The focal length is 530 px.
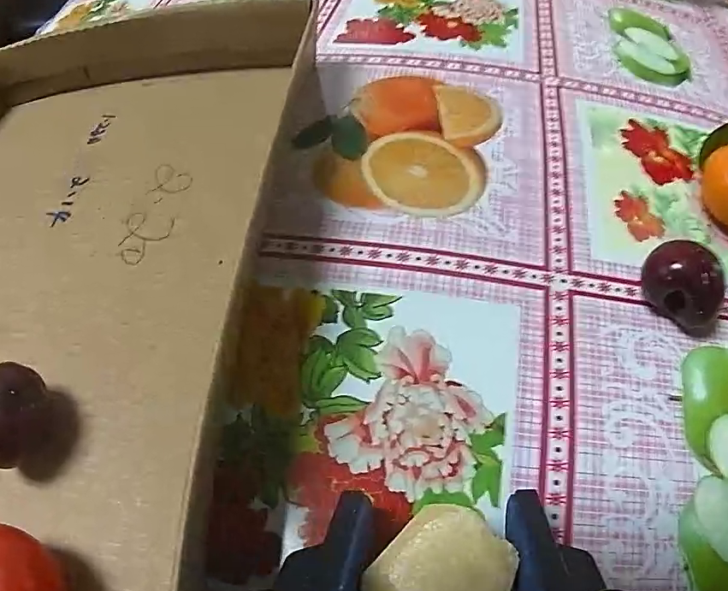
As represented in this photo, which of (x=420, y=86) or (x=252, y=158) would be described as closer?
(x=252, y=158)

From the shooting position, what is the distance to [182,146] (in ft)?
0.673

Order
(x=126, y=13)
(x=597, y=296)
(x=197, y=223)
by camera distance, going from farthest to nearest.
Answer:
(x=126, y=13) → (x=197, y=223) → (x=597, y=296)

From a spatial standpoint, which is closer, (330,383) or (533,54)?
(330,383)

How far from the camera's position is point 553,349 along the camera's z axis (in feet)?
0.487

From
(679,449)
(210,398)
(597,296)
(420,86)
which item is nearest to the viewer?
(210,398)

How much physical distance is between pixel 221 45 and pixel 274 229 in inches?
4.63

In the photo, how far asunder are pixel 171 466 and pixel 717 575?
0.153 m

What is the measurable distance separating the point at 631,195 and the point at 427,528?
151 mm

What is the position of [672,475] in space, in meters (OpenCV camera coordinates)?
(0.086, 0.049, 0.122)

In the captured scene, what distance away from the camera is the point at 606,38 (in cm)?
25.0

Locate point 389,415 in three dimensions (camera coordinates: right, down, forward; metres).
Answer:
(0.007, 0.032, 0.140)

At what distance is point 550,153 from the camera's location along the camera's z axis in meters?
0.196

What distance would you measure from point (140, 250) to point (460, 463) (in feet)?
0.418

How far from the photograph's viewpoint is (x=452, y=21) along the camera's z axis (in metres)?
0.260

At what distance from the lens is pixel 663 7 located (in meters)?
0.279

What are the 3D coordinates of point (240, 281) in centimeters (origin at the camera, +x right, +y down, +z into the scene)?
(-3.0, -0.4, 12.7)

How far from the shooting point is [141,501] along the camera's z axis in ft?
0.409

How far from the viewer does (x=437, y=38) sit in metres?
0.250

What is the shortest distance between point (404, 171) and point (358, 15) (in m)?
0.137

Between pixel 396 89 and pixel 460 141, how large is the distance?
46mm

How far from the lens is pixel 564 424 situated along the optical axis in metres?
0.135
